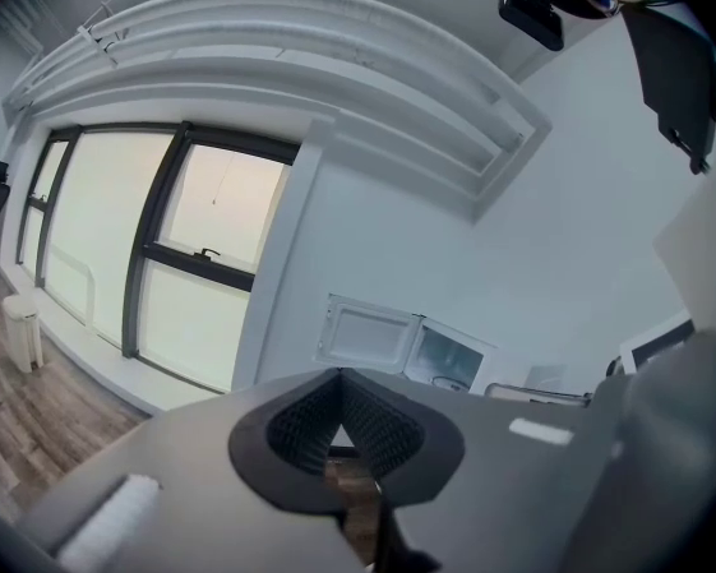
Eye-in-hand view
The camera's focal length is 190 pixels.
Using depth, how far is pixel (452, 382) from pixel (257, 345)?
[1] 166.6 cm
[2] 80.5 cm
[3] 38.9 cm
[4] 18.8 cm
[2]
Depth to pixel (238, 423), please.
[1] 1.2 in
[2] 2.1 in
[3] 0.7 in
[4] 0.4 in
[2]
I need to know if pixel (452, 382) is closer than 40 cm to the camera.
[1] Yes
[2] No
[2]
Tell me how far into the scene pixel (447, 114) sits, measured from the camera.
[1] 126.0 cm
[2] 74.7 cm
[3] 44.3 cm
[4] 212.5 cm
[2]
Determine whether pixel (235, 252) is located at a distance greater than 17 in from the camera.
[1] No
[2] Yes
[2]
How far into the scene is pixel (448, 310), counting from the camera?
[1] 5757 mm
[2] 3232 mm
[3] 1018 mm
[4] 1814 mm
[3]
